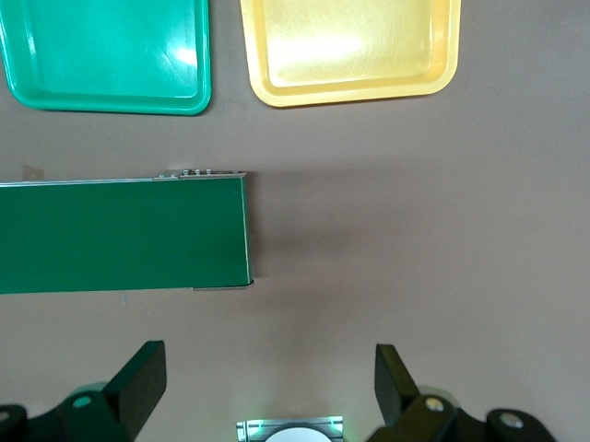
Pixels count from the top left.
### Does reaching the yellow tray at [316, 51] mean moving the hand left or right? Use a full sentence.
For alignment with the yellow tray at [316, 51], the direction of travel is right.

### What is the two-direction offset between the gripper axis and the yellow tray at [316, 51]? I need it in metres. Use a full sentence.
It's 0.039 metres right and 0.247 metres up in the gripper's frame.

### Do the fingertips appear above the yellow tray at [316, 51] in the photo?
No.

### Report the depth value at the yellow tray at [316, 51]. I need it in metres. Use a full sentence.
Along the camera's viewing axis, the yellow tray at [316, 51] is 0.463 metres out.

